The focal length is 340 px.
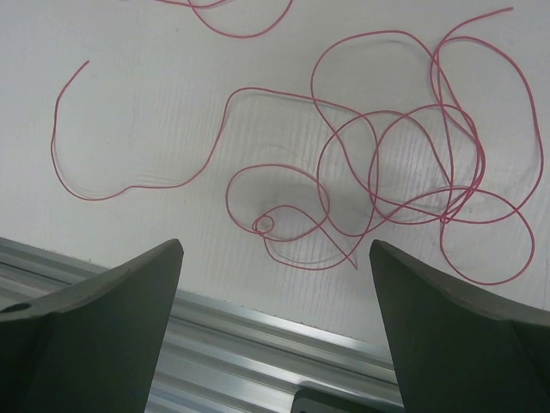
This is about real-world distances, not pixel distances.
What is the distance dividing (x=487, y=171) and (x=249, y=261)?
169 mm

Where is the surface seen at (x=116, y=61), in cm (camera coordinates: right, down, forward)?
(-12.2, -11.4, 25.4)

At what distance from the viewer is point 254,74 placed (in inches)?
9.06

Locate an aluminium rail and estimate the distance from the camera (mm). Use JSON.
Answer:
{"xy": [258, 344], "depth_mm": 263}

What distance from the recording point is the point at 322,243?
0.237 meters

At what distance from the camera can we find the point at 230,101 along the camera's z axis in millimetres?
237

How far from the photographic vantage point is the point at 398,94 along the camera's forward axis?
0.210m

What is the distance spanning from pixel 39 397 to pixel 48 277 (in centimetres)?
28.7

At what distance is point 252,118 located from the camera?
235mm

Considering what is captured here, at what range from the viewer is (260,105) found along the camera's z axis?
23.2cm

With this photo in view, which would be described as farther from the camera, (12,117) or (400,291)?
(12,117)

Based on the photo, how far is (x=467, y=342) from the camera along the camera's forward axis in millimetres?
74

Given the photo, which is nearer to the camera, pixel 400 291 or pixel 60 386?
pixel 60 386

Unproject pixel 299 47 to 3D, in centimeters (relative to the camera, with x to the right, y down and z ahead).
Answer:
(1.6, -10.8, 22.1)

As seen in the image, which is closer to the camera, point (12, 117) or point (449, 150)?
point (449, 150)

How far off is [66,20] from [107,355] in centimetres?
28.0

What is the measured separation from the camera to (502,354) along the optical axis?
0.205 ft

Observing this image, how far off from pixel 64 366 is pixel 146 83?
22.9cm
